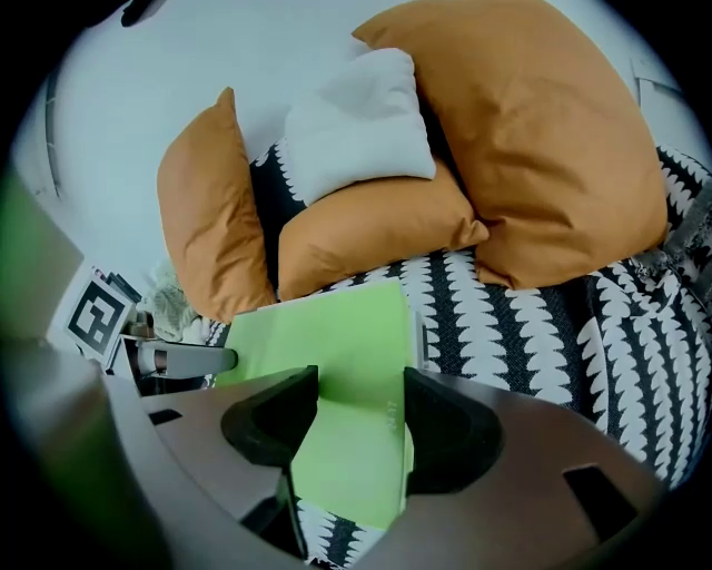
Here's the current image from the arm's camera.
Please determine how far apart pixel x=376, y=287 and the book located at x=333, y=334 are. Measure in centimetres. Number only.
4.4
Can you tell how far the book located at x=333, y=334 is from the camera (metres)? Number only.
0.112
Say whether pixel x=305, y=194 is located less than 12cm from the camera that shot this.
No
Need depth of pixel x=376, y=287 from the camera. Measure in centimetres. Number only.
11.4
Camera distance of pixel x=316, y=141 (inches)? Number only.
7.7
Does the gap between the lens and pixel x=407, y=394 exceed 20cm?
No
